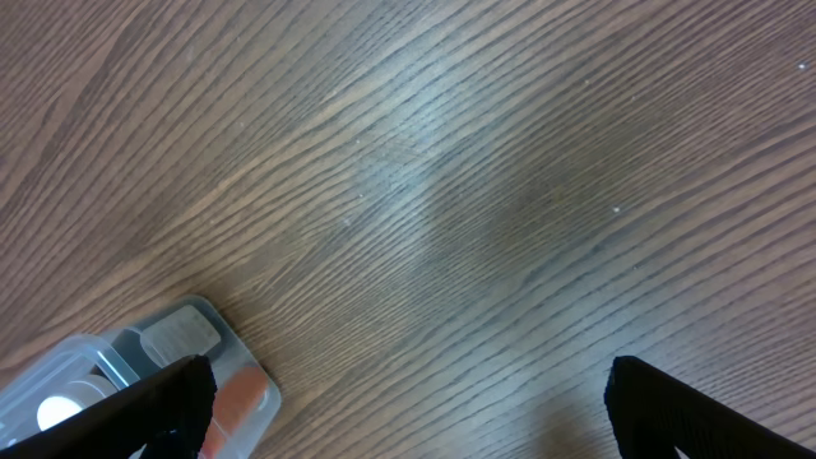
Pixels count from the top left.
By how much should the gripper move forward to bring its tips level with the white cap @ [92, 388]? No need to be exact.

around 0.09m

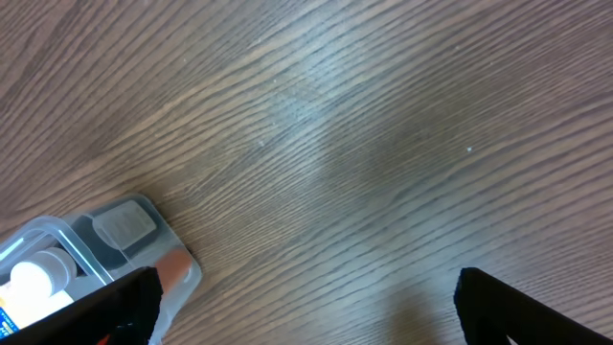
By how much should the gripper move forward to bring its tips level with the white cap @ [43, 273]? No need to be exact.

around 0.08m

